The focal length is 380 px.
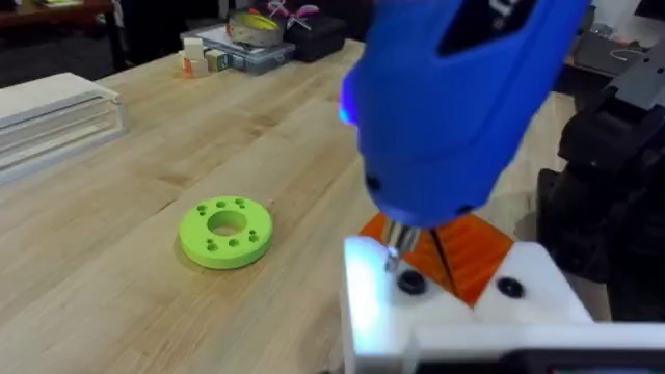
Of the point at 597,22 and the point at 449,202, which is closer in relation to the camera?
the point at 449,202

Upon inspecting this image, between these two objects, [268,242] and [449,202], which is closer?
[449,202]

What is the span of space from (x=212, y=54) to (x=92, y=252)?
466 millimetres

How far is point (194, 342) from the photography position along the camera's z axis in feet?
0.959

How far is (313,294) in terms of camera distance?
34.0 cm

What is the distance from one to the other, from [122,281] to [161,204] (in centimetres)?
10.3

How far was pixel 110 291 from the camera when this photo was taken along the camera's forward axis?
0.318 metres

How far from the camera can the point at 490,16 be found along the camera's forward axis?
7.3 centimetres

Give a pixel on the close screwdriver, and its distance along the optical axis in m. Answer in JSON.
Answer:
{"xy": [456, 104], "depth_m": 0.080}

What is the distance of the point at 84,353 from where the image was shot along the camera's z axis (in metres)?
0.276

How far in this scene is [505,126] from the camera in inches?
3.38

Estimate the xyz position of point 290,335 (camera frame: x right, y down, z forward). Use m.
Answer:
(-0.032, 0.117, 0.306)

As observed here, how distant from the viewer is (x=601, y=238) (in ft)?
1.338

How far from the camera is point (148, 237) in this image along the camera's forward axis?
371mm

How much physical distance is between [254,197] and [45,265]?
201 millimetres

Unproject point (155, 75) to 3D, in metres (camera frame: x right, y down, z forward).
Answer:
(-0.308, -0.204, 0.668)

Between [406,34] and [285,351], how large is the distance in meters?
0.272
